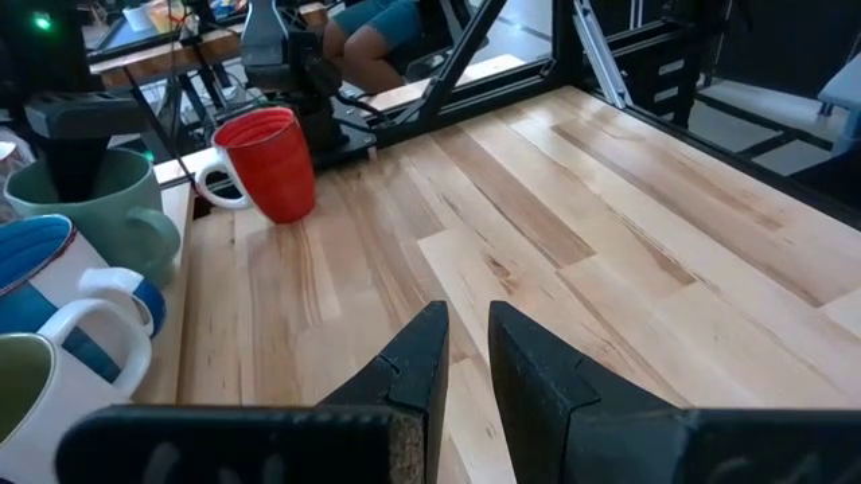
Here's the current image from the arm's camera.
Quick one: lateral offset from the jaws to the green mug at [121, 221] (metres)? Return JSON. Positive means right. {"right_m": -0.233}
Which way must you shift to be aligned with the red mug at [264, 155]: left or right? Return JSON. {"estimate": "left"}
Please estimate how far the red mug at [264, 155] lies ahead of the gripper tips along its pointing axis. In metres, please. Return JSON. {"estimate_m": 0.333}
